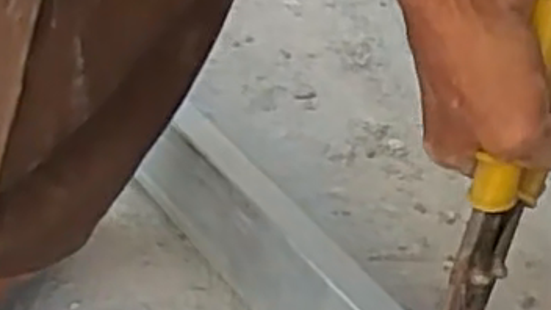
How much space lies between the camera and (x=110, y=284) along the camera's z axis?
68.7 centimetres

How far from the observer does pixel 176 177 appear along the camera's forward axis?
2.329 feet

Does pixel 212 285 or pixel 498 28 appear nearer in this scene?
pixel 498 28

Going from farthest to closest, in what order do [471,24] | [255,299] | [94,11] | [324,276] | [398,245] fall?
1. [398,245]
2. [255,299]
3. [324,276]
4. [94,11]
5. [471,24]

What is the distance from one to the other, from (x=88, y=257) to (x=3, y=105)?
223mm

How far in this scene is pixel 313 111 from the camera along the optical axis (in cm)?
92.8

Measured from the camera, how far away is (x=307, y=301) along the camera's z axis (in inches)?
22.83

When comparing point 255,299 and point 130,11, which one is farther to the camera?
point 255,299

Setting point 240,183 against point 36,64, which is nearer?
point 36,64

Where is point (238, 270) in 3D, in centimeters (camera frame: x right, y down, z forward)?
(-2.6, 8.1, 65.0)

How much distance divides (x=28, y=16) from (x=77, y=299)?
0.830 feet

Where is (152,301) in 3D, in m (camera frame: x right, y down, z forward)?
(-0.090, 0.107, 0.674)

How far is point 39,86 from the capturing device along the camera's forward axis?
512 millimetres

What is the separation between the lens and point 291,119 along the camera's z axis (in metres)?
0.913

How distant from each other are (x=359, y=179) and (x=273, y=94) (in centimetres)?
15.1

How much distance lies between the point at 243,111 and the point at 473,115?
55.0cm

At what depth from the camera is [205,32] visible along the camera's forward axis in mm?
583

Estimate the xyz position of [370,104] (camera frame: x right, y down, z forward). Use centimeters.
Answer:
(9.6, -5.1, 95.3)

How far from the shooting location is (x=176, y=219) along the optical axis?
73.3cm

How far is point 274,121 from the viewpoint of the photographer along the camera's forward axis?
910 mm

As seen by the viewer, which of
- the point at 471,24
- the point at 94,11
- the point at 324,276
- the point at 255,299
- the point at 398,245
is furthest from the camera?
the point at 398,245

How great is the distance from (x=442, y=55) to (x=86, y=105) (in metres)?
0.221

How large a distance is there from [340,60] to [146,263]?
40.3 centimetres
